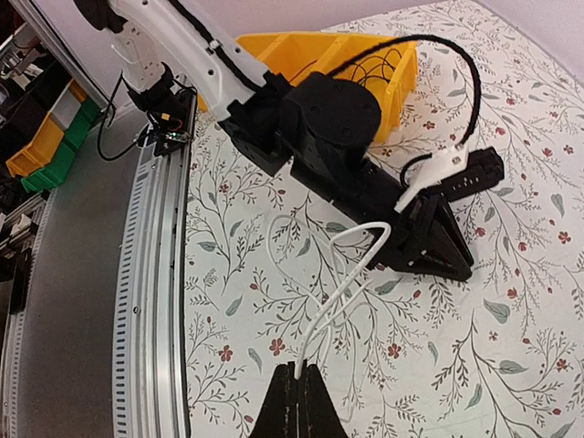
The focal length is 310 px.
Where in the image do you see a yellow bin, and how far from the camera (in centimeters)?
(300, 46), 49.9cm
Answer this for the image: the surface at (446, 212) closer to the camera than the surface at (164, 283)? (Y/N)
Y
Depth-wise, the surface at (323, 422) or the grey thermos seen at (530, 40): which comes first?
not in the image
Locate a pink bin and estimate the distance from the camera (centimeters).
no pink bin visible
